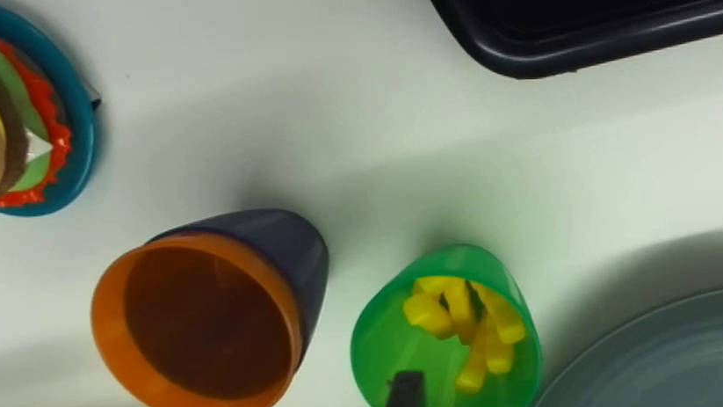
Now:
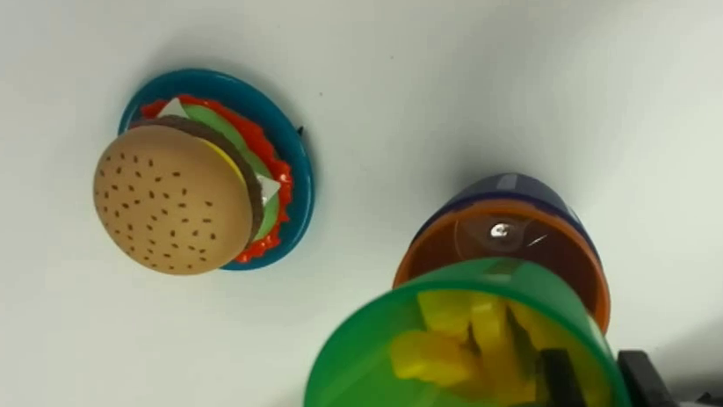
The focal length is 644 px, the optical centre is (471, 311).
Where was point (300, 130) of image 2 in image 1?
[96, 102]
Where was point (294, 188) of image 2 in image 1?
[71, 154]
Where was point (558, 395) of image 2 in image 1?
on the gripper
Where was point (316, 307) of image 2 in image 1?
[73, 272]
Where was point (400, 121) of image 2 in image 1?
[197, 129]
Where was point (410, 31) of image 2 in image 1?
[226, 53]
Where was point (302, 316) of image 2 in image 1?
[57, 275]
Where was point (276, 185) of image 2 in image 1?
[48, 146]
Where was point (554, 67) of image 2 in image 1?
[349, 134]
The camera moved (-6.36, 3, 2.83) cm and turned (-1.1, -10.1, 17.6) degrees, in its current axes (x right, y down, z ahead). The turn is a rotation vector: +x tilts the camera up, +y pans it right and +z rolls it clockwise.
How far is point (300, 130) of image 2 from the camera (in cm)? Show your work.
In image 1: (96, 102)
Lens distortion: small
Without the rotation = (96, 102) rotated by (1.1, 10.1, -17.6) degrees = (190, 204)
Parallax in x = 190 − 300 = -110 px
Pixels from centre = 190 − 471 = -281 px
Depth = (focal length × move right − pixels from centre × move ahead) / parallax = (644 × (-6.36) − (-281) × 2.83) / (-110) = (-4095.84 − (-795.23)) / (-110) = -3300.61 / (-110) = 30.0 cm
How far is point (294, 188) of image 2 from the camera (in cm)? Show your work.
In image 1: (71, 154)
Lens distortion: small
Without the rotation = (71, 154) rotated by (1.1, 10.1, -17.6) degrees = (185, 257)
Parallax in x = 185 − 294 = -109 px
Pixels from centre = 185 − 471 = -286 px
Depth = (focal length × move right − pixels from centre × move ahead) / parallax = (644 × (-6.36) − (-286) × 2.83) / (-109) = (-4095.84 − (-809.38)) / (-109) = -3286.46 / (-109) = 30.2 cm
